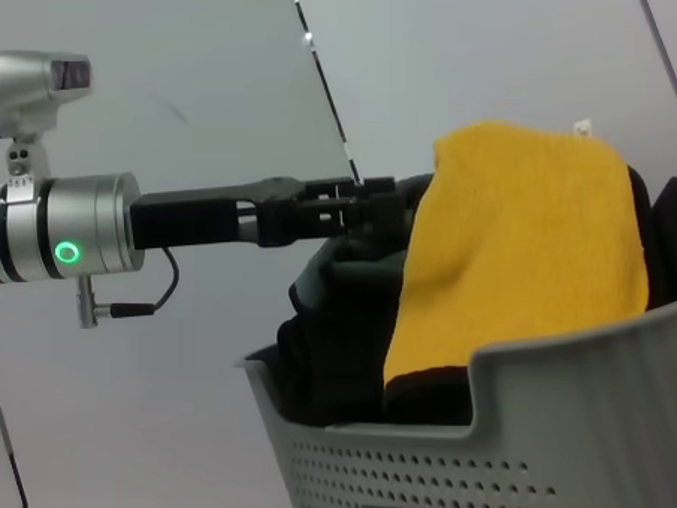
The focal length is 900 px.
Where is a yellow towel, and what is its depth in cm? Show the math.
Position in the image: (528, 245)
Edge pixels: (406, 259), (634, 209)
Apparent span = sqrt((634 - 406)**2 + (259 - 209)**2) = 233 px
Real span ~ 11.8 cm
Depth = focal length * real span / apparent span = 900 * 11.8 / 233 = 45.6 cm
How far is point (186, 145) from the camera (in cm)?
86.9
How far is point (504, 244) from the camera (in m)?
0.47
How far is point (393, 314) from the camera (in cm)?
53.4
